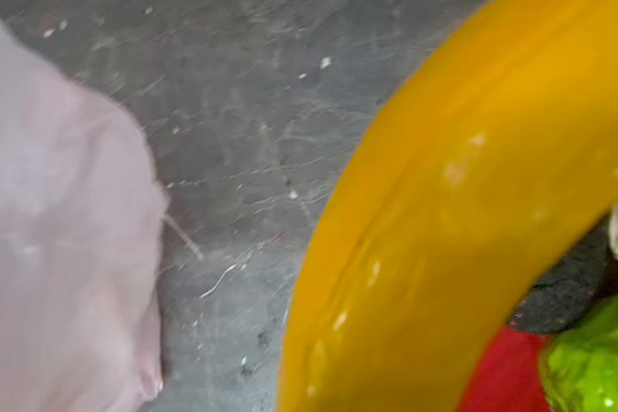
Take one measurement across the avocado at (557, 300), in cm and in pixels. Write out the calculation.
Actual span ≈ 5.1 cm
Edges: (524, 332), (609, 251)
Apparent span = √((609 − 524)² + (332 − 251)²) = 117 px
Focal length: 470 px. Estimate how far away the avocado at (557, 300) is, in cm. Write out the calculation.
Depth = focal length × actual span / apparent span = 470 × 5.1 / 117 = 20.5 cm
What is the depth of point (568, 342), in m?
0.209
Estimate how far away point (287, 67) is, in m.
0.295
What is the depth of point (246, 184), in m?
0.303
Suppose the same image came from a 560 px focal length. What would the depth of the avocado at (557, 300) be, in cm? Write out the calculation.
Depth = focal length × actual span / apparent span = 560 × 5.1 / 117 = 24.4 cm
